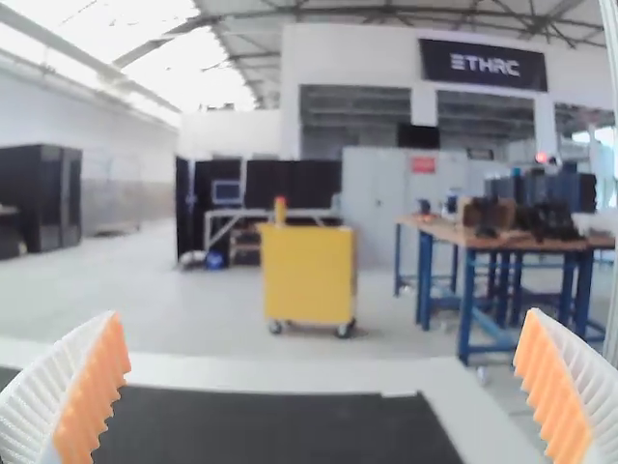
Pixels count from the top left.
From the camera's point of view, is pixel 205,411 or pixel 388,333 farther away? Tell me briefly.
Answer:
The more distant is pixel 388,333.
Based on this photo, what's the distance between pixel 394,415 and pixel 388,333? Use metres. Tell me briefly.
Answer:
Just about 3.38 metres.
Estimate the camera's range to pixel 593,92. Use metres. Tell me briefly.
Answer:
I'd estimate 6.29 metres.
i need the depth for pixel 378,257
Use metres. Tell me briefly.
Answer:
7.09 metres from the camera.
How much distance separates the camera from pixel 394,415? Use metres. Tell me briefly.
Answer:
I'd say 0.85 metres.
